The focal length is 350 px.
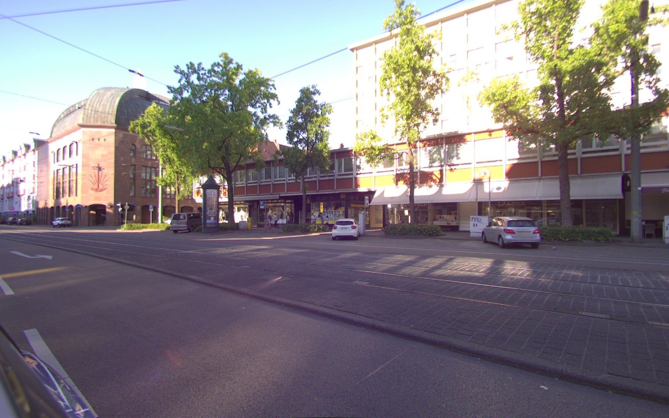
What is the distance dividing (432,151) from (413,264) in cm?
2143

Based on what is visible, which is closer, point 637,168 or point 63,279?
point 63,279

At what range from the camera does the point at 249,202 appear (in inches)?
1785

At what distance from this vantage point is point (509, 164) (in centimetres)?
2556

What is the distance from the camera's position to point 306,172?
38.6 m

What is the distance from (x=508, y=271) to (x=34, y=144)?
318 ft

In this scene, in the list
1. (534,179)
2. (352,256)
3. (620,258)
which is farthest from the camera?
(534,179)

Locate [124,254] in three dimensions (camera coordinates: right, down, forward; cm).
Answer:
(-767, 169, 1304)

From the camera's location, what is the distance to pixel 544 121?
18.5 metres

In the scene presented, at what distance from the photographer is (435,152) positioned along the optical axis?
29.3 m

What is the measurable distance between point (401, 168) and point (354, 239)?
9203 millimetres

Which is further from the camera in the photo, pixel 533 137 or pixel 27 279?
pixel 533 137

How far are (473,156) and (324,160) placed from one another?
12553 millimetres

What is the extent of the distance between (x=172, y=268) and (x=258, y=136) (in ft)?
83.4

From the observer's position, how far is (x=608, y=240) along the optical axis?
18.3 metres

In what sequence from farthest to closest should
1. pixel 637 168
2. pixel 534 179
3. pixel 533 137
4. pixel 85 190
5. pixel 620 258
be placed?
pixel 85 190, pixel 534 179, pixel 533 137, pixel 637 168, pixel 620 258

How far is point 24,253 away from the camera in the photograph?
14.1 m

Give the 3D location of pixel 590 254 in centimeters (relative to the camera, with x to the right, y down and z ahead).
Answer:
(1109, 194, 1477)

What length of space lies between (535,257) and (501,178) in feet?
47.4

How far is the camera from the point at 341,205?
144ft

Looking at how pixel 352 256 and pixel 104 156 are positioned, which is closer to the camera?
pixel 352 256

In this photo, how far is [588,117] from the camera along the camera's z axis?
56.3ft

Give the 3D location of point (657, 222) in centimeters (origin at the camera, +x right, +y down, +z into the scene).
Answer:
(2079, 92, 2201)
